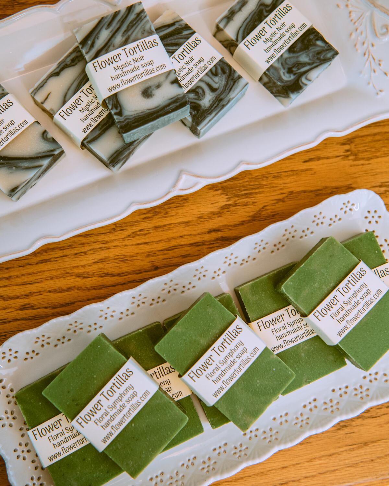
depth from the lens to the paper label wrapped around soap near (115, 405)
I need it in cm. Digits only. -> 36.3
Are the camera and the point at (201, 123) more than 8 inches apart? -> Yes.
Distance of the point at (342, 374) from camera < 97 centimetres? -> Yes.
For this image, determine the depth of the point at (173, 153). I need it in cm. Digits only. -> 39.8
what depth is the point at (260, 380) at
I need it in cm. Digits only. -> 37.8
